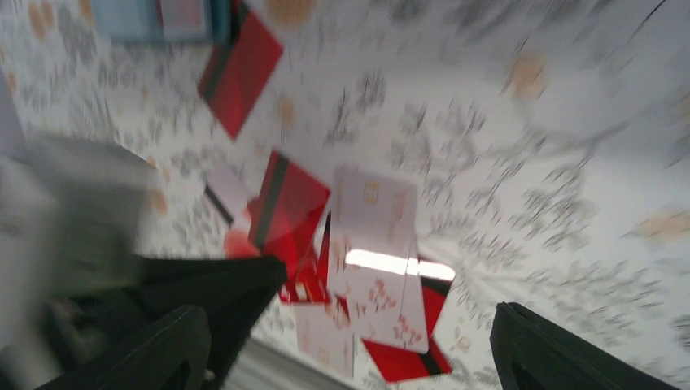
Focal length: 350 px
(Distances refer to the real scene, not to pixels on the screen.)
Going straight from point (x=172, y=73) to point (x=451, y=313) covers 27.3 cm.
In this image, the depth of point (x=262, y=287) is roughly 18.6 cm.
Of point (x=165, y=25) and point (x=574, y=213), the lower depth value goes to point (x=574, y=213).
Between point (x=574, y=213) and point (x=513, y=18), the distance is 8.4 cm.
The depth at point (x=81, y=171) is 9.7 cm.
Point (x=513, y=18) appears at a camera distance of 13.8 cm.
